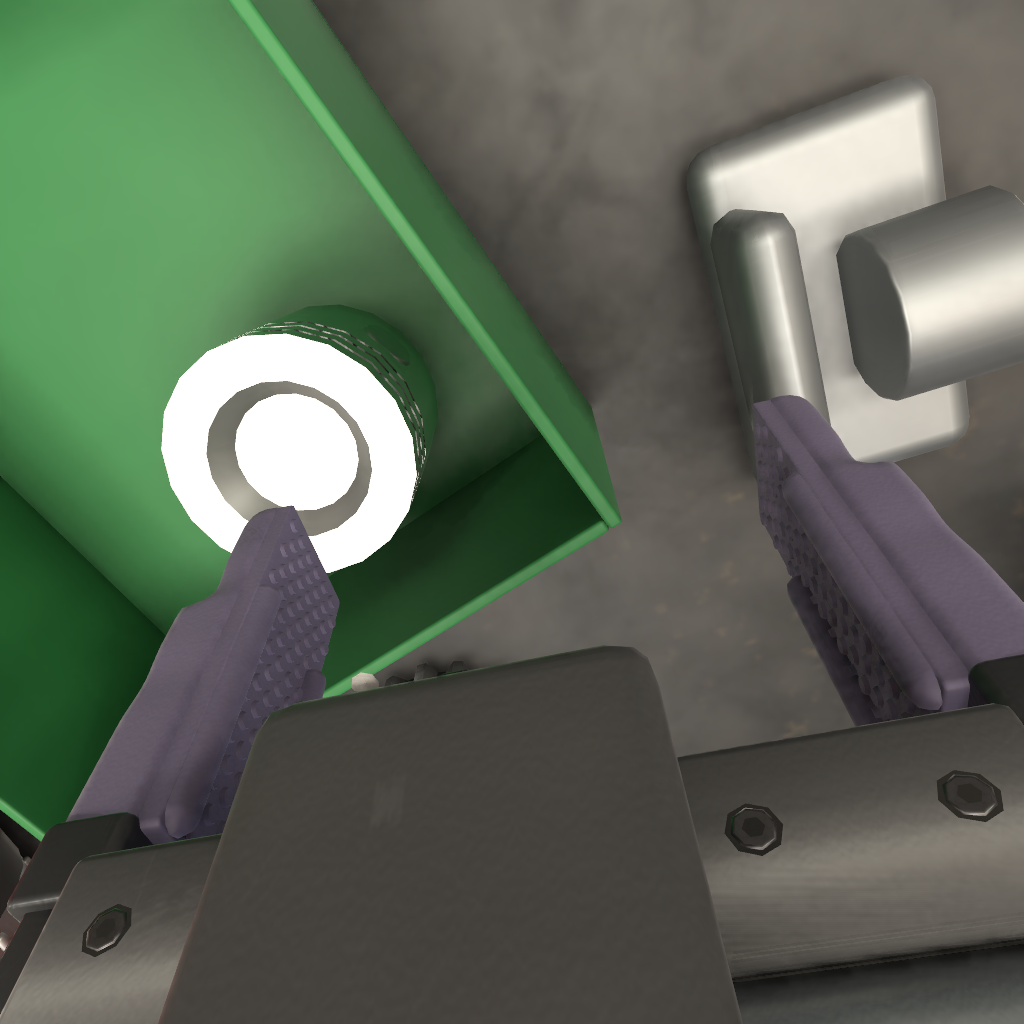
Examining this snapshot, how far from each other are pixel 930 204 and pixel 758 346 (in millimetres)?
82

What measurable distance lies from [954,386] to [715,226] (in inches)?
4.26

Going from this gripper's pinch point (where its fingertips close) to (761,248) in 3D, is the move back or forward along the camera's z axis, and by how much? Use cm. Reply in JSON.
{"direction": "forward", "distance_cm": 5.0}

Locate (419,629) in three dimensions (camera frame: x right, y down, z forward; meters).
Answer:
(-0.026, 0.033, 0.211)

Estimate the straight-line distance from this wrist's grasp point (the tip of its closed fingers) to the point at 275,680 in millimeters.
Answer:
61

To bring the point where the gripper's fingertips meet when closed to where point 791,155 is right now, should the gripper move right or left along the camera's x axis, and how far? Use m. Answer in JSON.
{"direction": "right", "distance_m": 0.086}

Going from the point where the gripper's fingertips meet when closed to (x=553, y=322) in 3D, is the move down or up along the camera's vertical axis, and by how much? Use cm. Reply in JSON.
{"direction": "up", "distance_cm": 7.2}

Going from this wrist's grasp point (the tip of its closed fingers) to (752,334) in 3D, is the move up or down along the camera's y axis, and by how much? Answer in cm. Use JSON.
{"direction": "up", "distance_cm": 5.3}

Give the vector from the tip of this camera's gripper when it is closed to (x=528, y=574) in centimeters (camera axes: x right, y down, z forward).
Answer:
(0.1, 1.7, 4.3)

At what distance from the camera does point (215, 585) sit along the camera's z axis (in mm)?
327

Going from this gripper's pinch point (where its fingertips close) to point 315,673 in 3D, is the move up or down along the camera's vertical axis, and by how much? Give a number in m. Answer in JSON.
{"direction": "down", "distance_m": 0.032}

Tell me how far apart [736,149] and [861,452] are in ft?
0.384

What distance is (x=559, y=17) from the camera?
24.3 centimetres

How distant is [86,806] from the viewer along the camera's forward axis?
9.8 centimetres

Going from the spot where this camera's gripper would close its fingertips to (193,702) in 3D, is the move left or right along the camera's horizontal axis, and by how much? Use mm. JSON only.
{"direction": "left", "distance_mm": 51}

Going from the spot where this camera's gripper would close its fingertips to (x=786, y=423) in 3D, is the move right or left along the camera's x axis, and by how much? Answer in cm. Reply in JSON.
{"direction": "right", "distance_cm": 4.6}

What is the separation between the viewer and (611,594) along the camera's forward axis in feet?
1.078

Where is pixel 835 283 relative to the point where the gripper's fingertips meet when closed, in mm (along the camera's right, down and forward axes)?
(106, -77, 94)

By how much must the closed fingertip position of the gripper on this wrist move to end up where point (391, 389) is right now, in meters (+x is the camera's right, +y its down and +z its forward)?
(-0.041, -0.037, 0.069)

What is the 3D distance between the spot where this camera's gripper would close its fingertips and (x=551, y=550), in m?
0.042
